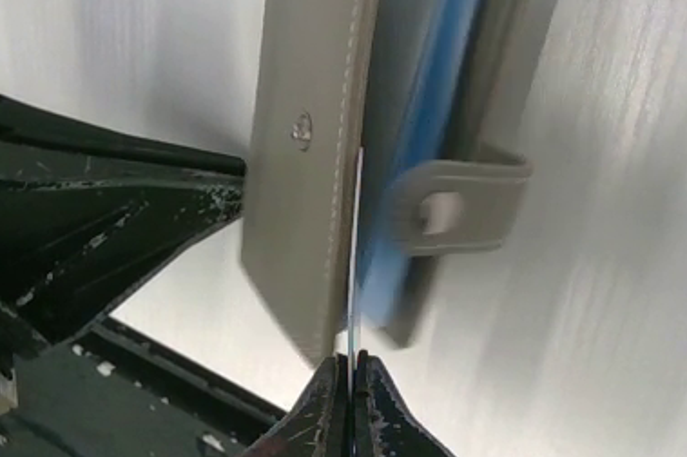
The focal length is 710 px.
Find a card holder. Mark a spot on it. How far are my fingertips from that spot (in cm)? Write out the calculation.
Where the fingertips would meet: at (353, 371), depth ≈ 14.9 cm
Card holder: at (405, 97), depth ≈ 14.5 cm
Ahead = object depth − fingertip depth = 14.5 − 14.9 = -0.4 cm
Right of the fingertips ≈ 1.1 cm
Down from the fingertips ≈ -5.6 cm
Total distance = √(ahead² + right² + down²) = √((-0.4)² + 1.1² + (-5.6)²) = 5.7 cm
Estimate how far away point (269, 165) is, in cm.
18.6
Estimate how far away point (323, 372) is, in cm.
13.1
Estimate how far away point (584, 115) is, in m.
0.17
